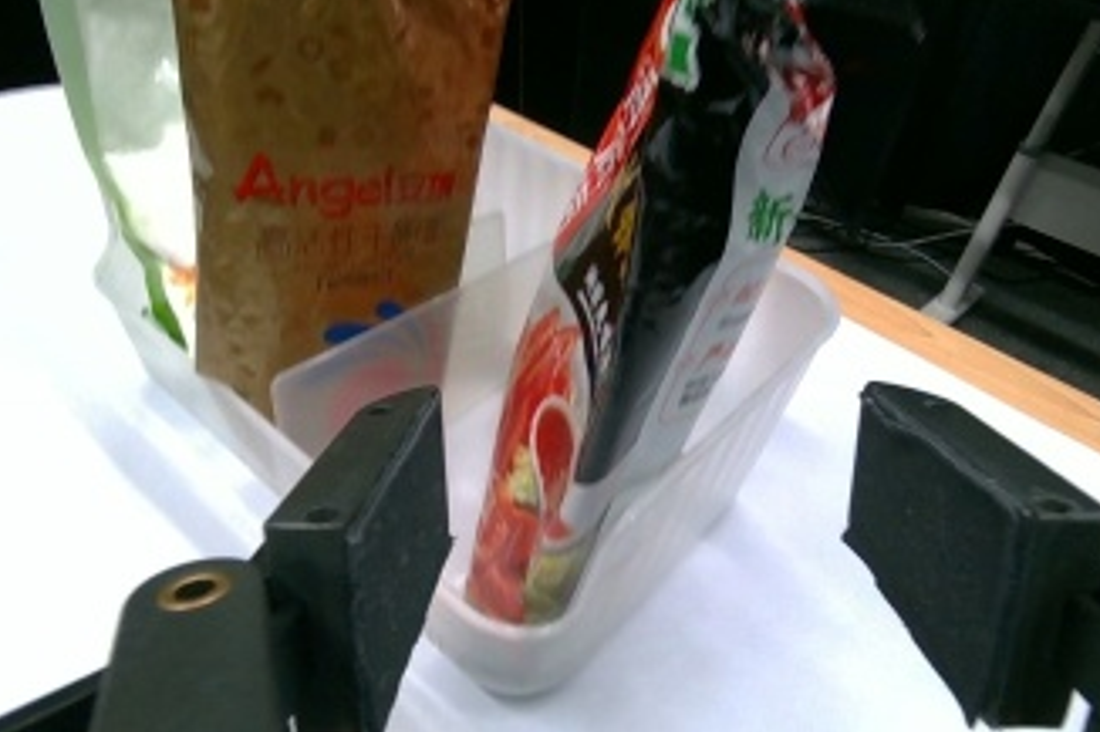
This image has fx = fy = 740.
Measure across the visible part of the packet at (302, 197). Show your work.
Physical size ≈ 7.8 cm
Edges: (197, 197), (470, 197)
Size in the image = 470 - 197 = 273 px
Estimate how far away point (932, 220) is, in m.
1.93
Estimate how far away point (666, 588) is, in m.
0.25
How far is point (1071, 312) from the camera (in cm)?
172.4
